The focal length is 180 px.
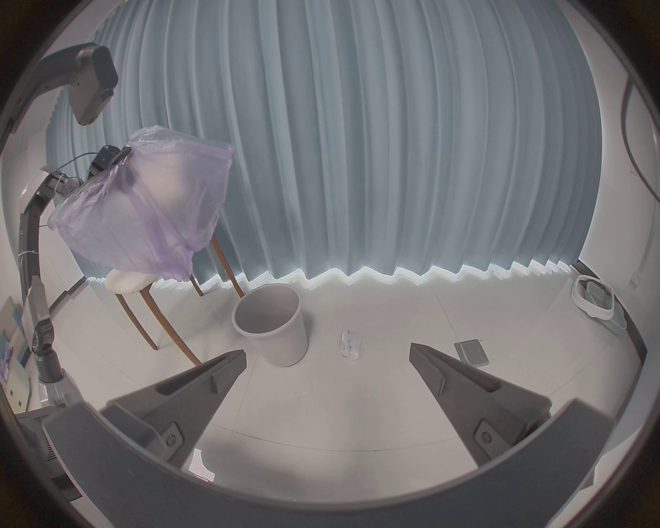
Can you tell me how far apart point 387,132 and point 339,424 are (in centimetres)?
102.7

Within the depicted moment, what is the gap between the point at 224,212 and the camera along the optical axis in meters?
0.779

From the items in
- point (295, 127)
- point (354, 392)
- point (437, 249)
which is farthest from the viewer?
point (437, 249)

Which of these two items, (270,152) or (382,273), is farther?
(382,273)

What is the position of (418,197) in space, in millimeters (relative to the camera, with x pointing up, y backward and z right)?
(299, -714, 398)

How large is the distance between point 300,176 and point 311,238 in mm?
305

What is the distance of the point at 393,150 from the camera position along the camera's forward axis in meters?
0.625

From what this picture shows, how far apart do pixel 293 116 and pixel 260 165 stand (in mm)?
251

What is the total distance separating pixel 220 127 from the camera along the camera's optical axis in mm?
591

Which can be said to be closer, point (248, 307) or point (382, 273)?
point (248, 307)

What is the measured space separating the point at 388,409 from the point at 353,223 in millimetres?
751

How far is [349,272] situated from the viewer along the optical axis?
0.970 meters

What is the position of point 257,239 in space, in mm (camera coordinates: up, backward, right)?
(130, -873, -370)

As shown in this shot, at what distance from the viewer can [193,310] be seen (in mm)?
771

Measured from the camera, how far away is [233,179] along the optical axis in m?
0.698

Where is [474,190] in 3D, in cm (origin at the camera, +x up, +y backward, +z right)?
(35.6, -66.6, 69.6)

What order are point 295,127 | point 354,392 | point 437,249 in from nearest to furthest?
point 354,392 < point 295,127 < point 437,249

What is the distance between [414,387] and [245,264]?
95.0cm

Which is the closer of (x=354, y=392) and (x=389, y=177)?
(x=354, y=392)

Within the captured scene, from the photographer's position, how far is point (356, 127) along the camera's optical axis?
0.594 metres

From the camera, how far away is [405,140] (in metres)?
0.605

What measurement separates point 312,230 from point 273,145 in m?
0.430

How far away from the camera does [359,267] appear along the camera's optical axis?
960 millimetres
